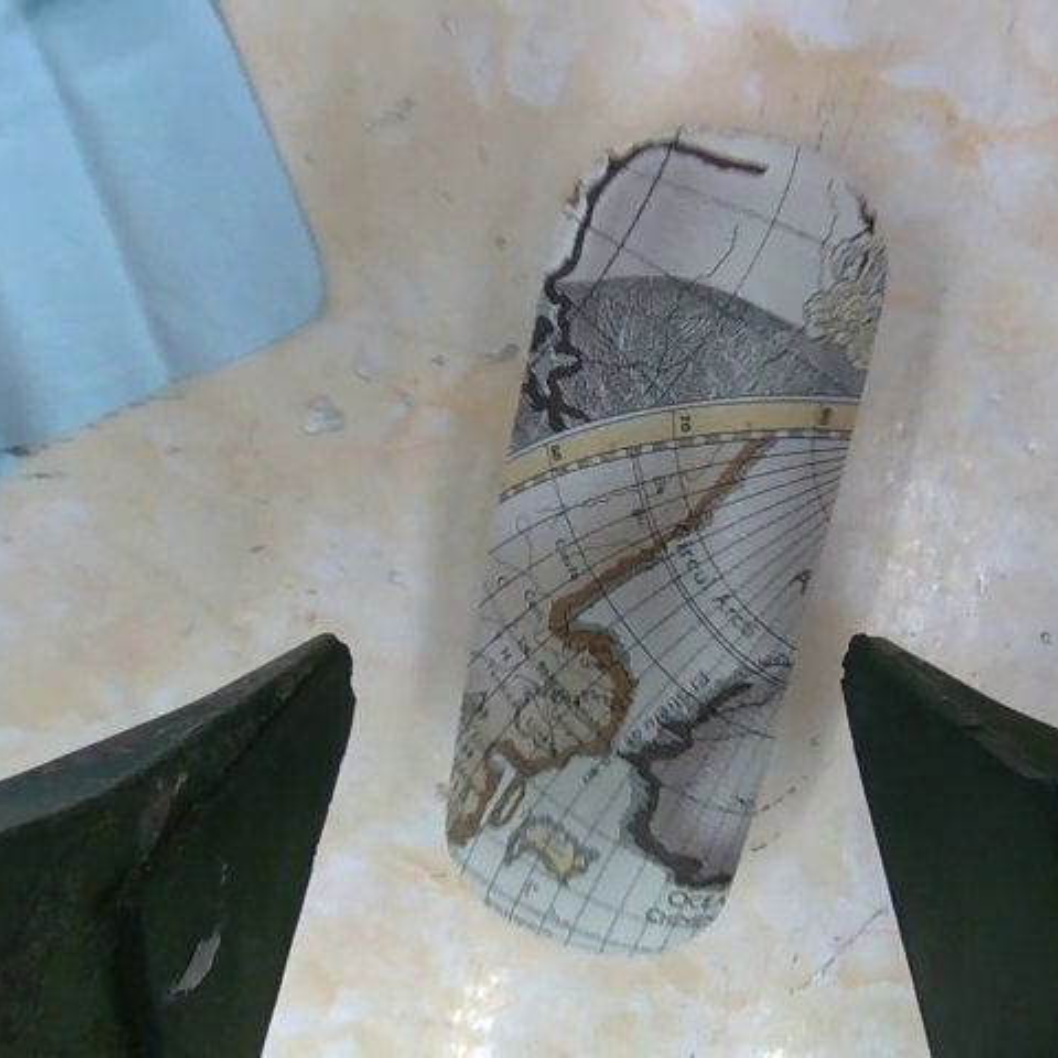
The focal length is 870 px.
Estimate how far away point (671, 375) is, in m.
0.145
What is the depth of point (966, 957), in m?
0.101
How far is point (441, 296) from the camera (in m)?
0.182
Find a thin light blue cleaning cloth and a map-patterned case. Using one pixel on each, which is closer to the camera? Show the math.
Thin light blue cleaning cloth: pixel (120, 247), depth ≈ 18.5 cm
Map-patterned case: pixel (717, 281), depth ≈ 14.3 cm
Comparison: 14.3 < 18.5
Closer to the camera: map-patterned case
